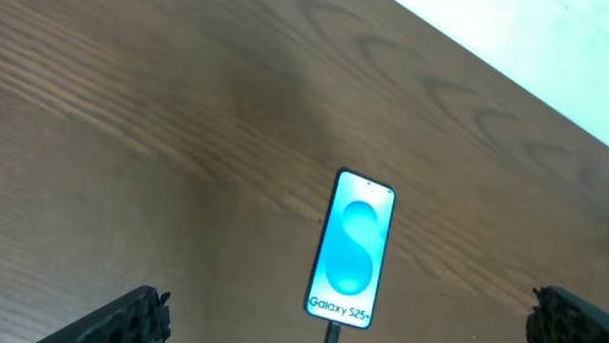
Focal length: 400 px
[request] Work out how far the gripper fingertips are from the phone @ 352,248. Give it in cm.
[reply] 33.1
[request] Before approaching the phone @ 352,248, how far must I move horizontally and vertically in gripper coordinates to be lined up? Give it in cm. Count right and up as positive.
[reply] 0.8, -19.0
